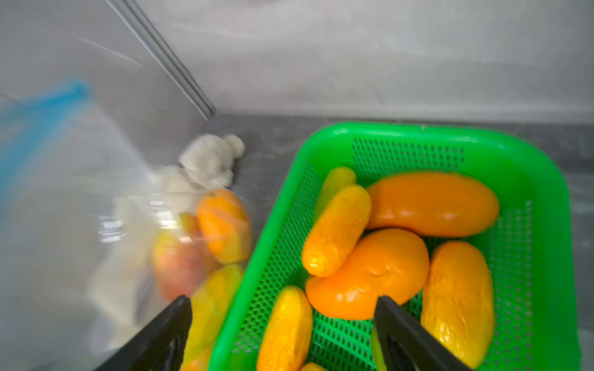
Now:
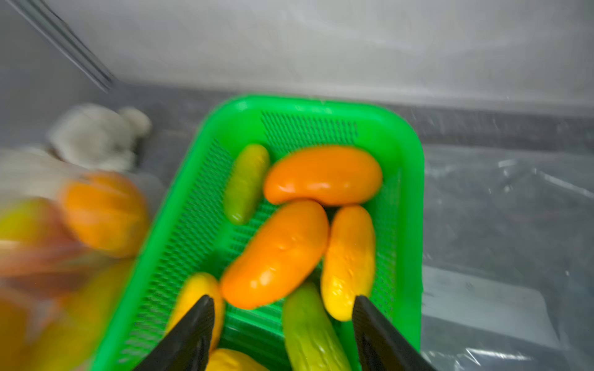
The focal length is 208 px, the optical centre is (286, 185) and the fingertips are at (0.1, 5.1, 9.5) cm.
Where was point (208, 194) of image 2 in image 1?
[300, 213]
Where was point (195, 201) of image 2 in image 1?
[291, 219]
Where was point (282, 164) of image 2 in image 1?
[374, 188]
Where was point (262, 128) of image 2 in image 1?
[351, 152]
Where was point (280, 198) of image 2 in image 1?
[370, 224]
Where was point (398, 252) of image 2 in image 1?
[535, 305]
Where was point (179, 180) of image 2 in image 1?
[279, 199]
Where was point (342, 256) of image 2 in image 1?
[449, 298]
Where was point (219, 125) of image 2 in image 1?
[313, 150]
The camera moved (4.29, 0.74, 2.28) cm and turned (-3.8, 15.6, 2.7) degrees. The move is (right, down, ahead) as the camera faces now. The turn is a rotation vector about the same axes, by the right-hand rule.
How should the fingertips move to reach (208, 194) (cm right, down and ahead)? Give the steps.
Match in image 1: (300, 213)
Lens distortion: small
Corrected for the turn = (300, 213) rotated by (3.8, -15.6, -2.7) degrees = (244, 200)
Parallax in x = 244 - 208 = 36 px
Pixels from centre = 244 - 286 = -42 px
Depth = (focal length · move right - pixels from centre · move ahead) / parallax = (208 · 4.29 - (-42) · 2.28) / 36 = (892.32 - (-95.76)) / 36 = 988.08 / 36 = 27.4 cm
Right of the camera ≈ -10.3 cm
Down from the camera ≈ 1.0 cm
Offset = (right, down, depth) - fingertips = (-10.3, 1.0, 27.4) - (0.1, 5.1, 9.5) = (-10.4, -4.1, 17.9) cm
Between the fingers? no
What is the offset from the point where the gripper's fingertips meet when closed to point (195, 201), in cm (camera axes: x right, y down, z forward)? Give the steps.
Match in image 1: (291, 219)
Lens distortion: small
Corrected for the turn = (291, 219) rotated by (3.8, -15.6, -2.7) degrees = (235, 207)
Parallax in x = 235 - 195 = 40 px
Pixels from centre = 235 - 286 = -51 px
Depth = (focal length · move right - pixels from centre · move ahead) / parallax = (208 · 4.29 - (-51) · 2.28) / 40 = (892.32 - (-116.28)) / 40 = 1008.6 / 40 = 25.2 cm
Right of the camera = (x - centre x) · depth / focal length = (195 - 286) · 25.2 / 208 = -11.0 cm
Down from the camera = (y - centre y) · depth / focal length = (201 - 185) · 25.2 / 208 = 1.9 cm
Offset = (right, down, depth) - fingertips = (-11.0, 1.9, 25.2) - (0.1, 5.1, 9.5) = (-11.1, -3.2, 15.7) cm
Between the fingers? no
